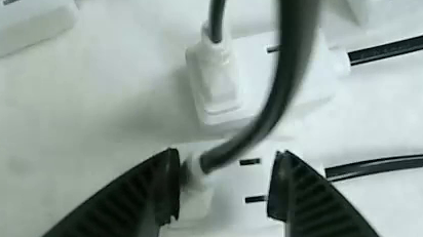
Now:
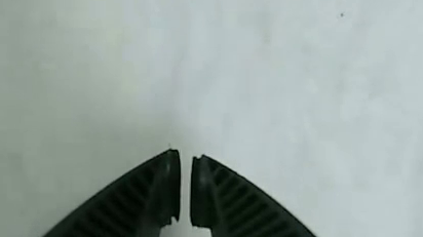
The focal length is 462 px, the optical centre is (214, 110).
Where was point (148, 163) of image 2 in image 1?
on the gripper
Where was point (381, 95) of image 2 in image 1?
out of view
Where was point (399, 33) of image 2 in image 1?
out of view
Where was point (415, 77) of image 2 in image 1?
out of view
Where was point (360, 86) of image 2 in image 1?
out of view
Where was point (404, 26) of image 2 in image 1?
out of view
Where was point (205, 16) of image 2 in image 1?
out of view
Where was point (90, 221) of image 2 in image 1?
on the gripper
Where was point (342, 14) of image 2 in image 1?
out of view
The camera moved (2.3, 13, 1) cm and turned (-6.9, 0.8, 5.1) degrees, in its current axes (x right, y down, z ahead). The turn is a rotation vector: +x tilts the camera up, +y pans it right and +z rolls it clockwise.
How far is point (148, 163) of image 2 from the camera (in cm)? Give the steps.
In image 1: it moves with the camera, so can't triangulate
Estimated depth ≈ 12.4 cm
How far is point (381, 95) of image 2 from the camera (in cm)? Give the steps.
In image 1: out of view, so can't triangulate
Estimated depth ≈ 14.3 cm
